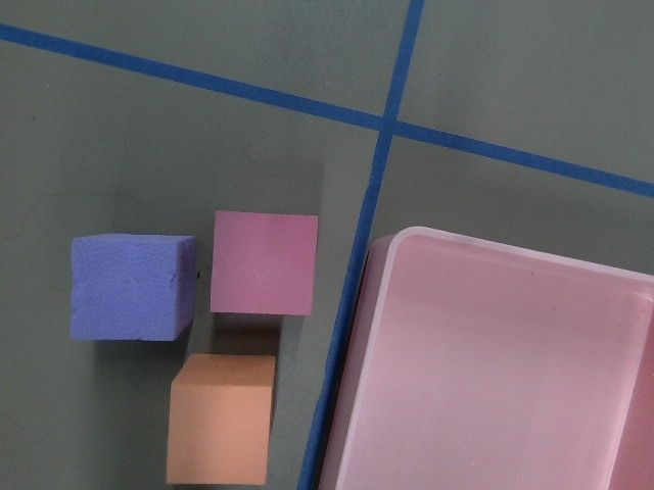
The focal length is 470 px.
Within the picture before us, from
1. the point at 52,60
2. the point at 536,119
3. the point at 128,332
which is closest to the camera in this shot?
the point at 128,332

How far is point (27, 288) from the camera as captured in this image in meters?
0.326

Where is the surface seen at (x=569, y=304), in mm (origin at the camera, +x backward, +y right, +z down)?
(-357, 184, 47)

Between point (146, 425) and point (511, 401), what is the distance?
0.892 feet

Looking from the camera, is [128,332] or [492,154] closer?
[128,332]

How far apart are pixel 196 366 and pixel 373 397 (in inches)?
5.13

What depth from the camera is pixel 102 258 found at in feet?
0.888

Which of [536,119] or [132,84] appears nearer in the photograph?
[132,84]

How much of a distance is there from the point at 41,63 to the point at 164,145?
0.096 metres

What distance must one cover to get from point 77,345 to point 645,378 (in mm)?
425

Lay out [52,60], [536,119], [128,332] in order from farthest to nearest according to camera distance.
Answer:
[536,119], [52,60], [128,332]

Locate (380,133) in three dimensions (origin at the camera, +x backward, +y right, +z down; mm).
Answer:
(-338, 38, -79)

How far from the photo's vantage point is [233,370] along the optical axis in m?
0.312

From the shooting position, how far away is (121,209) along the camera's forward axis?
0.328m

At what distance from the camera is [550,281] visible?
35.4cm

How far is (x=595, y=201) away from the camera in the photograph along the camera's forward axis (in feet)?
1.165

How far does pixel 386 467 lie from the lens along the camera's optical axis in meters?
0.355

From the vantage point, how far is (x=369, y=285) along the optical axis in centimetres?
30.1

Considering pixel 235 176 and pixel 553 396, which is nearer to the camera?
pixel 235 176

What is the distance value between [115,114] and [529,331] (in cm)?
33.7

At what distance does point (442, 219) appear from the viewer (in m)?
0.346

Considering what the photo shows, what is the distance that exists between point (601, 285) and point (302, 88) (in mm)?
267

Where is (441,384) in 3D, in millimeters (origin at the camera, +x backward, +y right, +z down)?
(-354, 86, 106)
